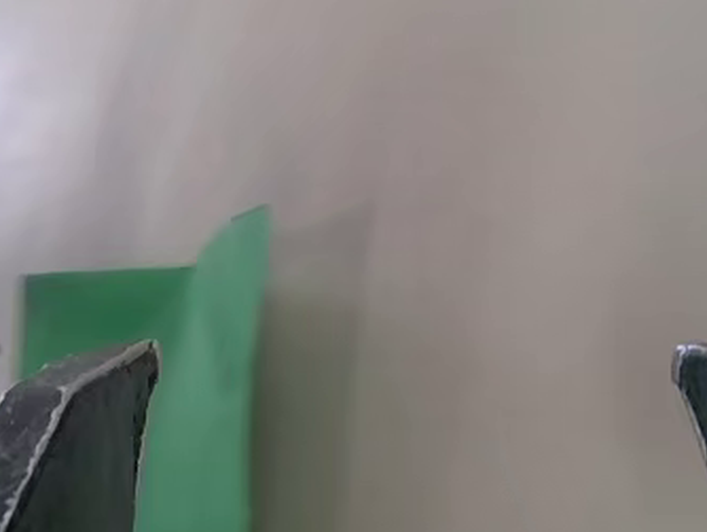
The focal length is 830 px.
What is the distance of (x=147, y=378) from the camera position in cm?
10.4

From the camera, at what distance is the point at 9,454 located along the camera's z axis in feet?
0.223

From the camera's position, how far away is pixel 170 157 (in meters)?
0.306

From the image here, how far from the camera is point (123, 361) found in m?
0.091

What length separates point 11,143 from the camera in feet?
1.352

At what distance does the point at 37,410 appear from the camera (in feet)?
0.240

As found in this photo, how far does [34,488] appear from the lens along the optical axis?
0.065 metres

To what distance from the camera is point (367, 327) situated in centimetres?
20.6

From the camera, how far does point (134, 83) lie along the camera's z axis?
13.53 inches
